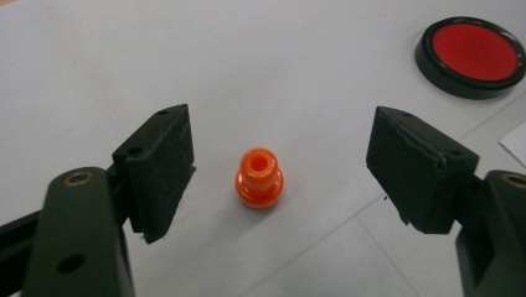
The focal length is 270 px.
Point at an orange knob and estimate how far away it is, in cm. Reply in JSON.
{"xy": [259, 183], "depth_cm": 12.3}
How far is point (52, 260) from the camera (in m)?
0.049
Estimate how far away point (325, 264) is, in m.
0.136
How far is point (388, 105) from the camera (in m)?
0.180
